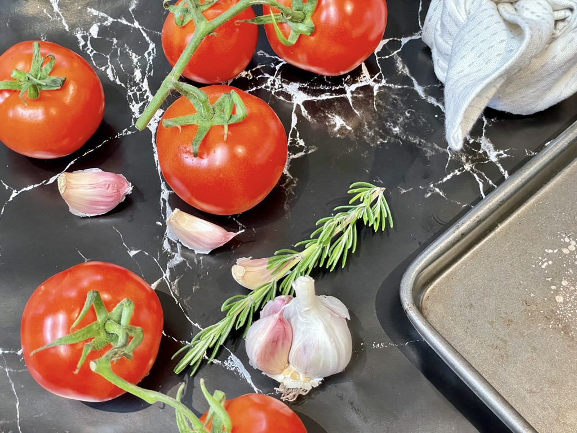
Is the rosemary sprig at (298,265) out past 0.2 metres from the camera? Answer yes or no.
Yes
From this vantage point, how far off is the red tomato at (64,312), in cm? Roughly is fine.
Close to 39 centimetres.
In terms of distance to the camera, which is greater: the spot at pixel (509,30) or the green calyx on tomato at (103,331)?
The spot at pixel (509,30) sits farther back.
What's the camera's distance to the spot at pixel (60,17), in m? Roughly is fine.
Roughly 0.53 metres.
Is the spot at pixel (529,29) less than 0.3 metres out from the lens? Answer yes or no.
No
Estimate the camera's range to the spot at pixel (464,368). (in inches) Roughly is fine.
Approximately 16 inches.
